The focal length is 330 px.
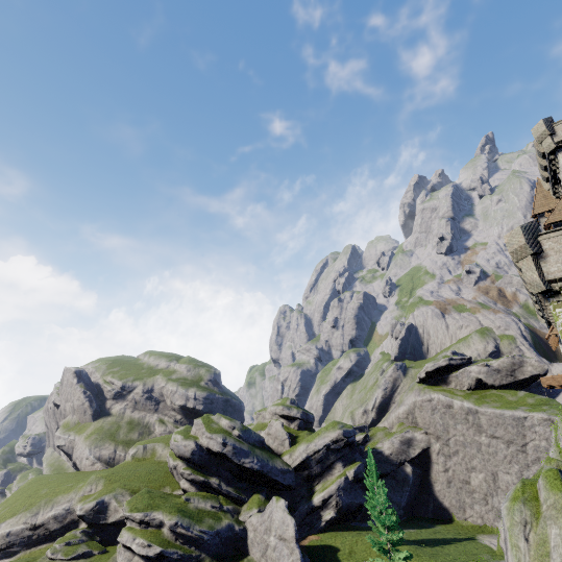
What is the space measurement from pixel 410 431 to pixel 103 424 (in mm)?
59003

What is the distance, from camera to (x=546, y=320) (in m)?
26.0

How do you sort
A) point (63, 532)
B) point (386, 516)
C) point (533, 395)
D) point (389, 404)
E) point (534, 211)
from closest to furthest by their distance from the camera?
point (386, 516) → point (534, 211) → point (63, 532) → point (533, 395) → point (389, 404)

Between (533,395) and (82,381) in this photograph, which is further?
(82,381)

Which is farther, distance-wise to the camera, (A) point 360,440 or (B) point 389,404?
(B) point 389,404

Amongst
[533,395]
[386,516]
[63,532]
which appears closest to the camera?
[386,516]

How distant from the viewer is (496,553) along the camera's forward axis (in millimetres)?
41372

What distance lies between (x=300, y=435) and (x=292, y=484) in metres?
8.79

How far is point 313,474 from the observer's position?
5126 centimetres

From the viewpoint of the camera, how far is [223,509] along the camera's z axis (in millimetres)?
45463

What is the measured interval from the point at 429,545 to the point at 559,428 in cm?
2194

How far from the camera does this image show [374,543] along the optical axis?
3236cm

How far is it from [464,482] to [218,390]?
48866 mm

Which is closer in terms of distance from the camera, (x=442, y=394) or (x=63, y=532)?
(x=63, y=532)

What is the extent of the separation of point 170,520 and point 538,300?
145 feet

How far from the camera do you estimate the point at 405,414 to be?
203 ft

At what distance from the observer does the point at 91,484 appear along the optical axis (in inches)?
1964

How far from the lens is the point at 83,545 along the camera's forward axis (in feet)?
138

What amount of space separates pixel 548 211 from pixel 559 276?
2985 cm

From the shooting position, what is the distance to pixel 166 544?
39.1 meters

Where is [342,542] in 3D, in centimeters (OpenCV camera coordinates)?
(762, 3310, 4465)

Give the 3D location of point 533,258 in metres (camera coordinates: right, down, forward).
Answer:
(14.30, -1.36, 19.55)

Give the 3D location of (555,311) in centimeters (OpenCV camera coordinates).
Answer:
(1494, 160, 1901)
